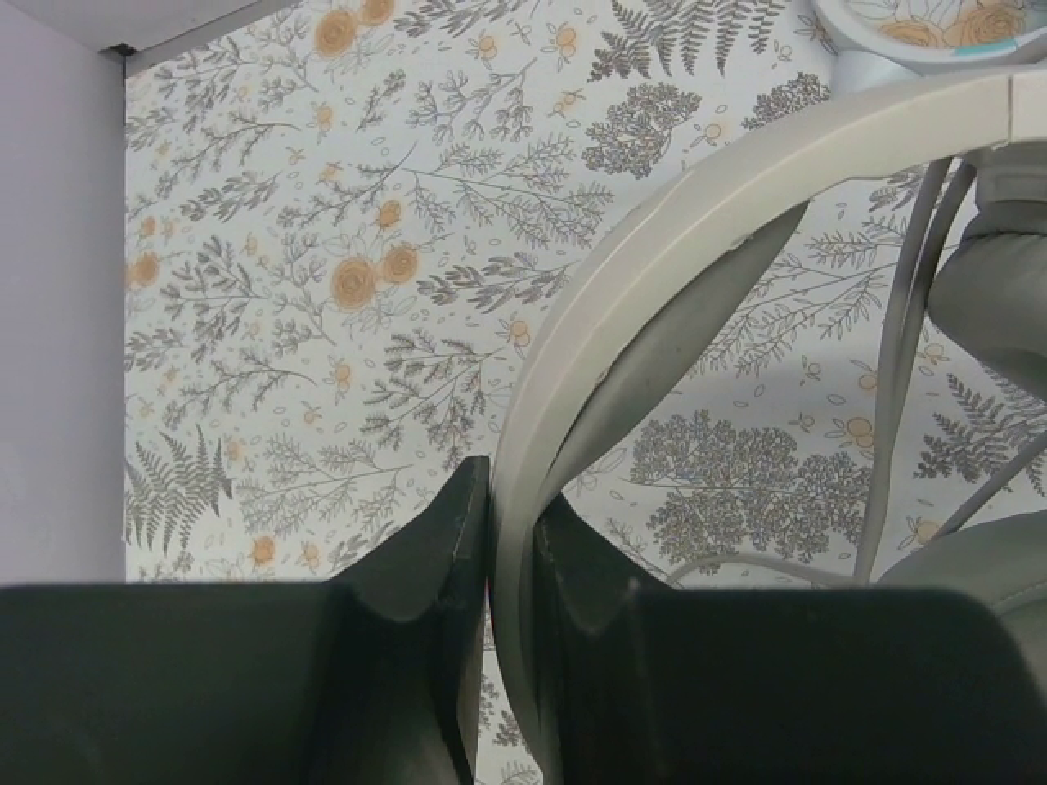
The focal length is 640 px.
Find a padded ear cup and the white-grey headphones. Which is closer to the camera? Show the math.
Padded ear cup: at (987, 301), depth: about 12.5 cm
White-grey headphones: at (666, 278), depth: about 9.9 cm
Comparison: 9.9 < 12.5
Closer to the camera: white-grey headphones
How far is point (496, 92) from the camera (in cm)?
43.4
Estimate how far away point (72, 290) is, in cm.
56.3
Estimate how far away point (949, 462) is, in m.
0.317
